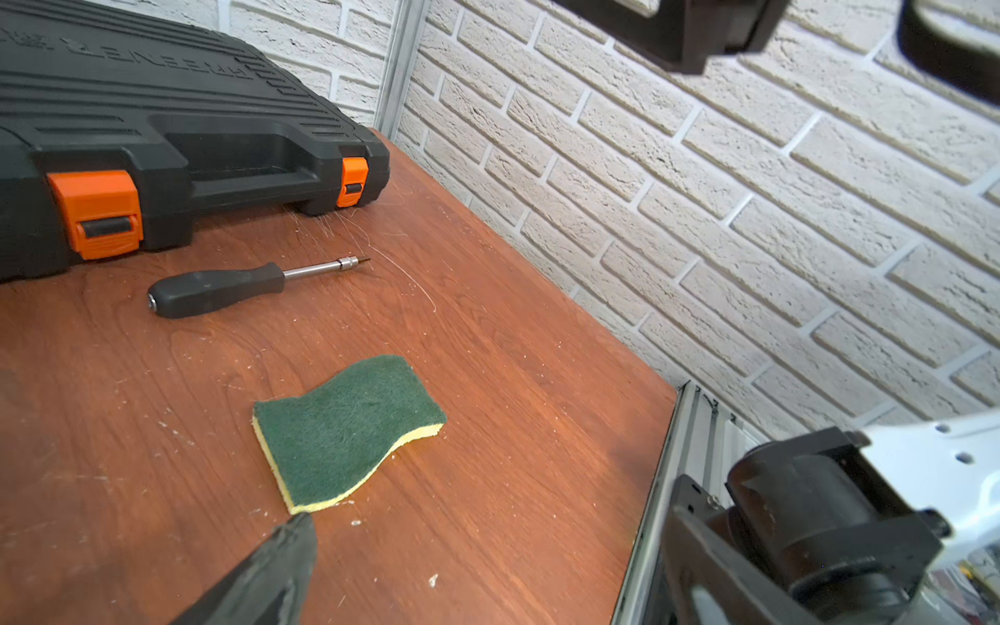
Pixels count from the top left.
Input: Is the breadth of the green-topped sponge smaller than 20 cm? (Y/N)
Output: Y
Input: What distance is the green-topped sponge from the camera at, in centimetres? Reply in plain English.
Output: 21.8 cm from the camera.
